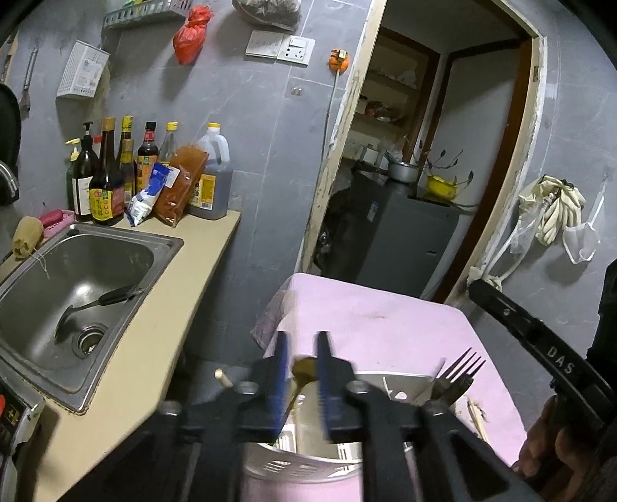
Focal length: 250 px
Operator: At what distance from the camera does the point at [419, 161] appear?
[A] 176.8 centimetres
[B] 99.5 centimetres
Robot: A
Operator: So how far away from us is the point at [147, 336] in this picture?
[A] 49.4 centimetres
[B] 15.5 centimetres
[C] 27.7 centimetres
Robot: C
Operator: How much farther from the camera is the point at [214, 218] than the point at [161, 192]?
[A] 37.3 centimetres
[B] 9.3 centimetres
[C] 14.7 centimetres
[D] 23.4 centimetres
Robot: B
